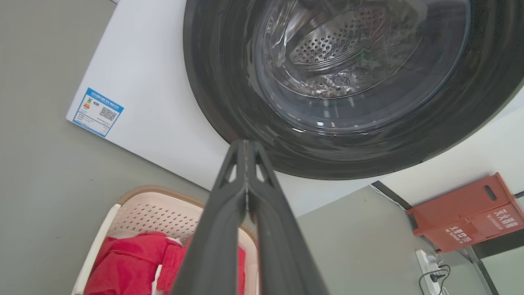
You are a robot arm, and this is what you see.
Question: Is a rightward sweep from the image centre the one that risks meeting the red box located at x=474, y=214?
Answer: yes

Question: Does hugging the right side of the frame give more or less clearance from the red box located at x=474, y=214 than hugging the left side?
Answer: less

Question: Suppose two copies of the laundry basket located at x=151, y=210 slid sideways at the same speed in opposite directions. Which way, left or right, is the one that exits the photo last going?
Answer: right

